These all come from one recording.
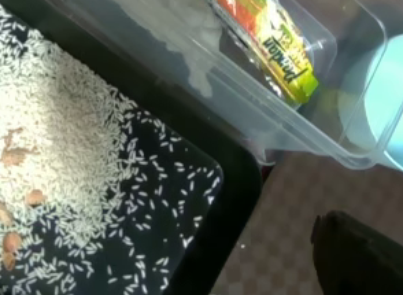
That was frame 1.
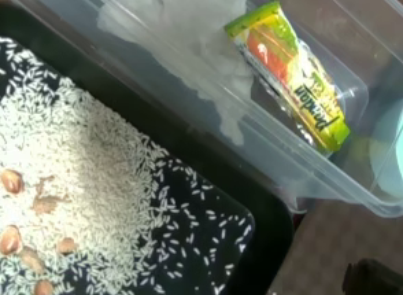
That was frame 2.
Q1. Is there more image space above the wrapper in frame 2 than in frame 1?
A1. yes

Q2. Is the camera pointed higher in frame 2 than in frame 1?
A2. yes

